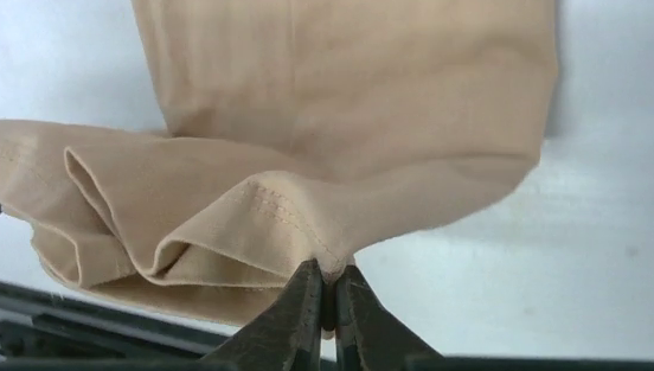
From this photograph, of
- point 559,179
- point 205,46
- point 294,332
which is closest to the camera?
point 294,332

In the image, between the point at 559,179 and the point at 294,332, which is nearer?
the point at 294,332

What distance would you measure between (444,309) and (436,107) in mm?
108

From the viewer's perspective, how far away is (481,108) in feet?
0.719

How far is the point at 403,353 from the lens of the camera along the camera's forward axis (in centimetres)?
8.0

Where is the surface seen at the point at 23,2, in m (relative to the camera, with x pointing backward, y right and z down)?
(-0.361, -0.208, -0.125)

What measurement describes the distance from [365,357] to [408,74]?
17.9 cm

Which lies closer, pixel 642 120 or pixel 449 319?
pixel 642 120

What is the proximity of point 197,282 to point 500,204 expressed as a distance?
14.5cm

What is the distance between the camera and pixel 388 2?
0.764 ft

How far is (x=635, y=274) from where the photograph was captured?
21.6 centimetres

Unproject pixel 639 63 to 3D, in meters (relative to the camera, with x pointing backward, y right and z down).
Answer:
(-0.195, 0.120, -0.047)

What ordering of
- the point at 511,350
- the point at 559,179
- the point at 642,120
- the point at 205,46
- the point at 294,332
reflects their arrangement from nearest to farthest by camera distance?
the point at 294,332
the point at 642,120
the point at 559,179
the point at 511,350
the point at 205,46

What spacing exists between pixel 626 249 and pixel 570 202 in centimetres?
3.0

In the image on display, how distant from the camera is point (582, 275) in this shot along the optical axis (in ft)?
0.745

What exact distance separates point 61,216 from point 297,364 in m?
0.140

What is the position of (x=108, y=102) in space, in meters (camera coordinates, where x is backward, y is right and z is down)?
(-0.346, -0.145, -0.055)

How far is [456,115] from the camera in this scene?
0.224 m

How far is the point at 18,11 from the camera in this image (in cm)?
36.6

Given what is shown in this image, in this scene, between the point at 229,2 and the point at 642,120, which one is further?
the point at 229,2

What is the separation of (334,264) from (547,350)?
0.535 feet

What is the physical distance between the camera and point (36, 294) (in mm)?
482

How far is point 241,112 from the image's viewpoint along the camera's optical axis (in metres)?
0.292
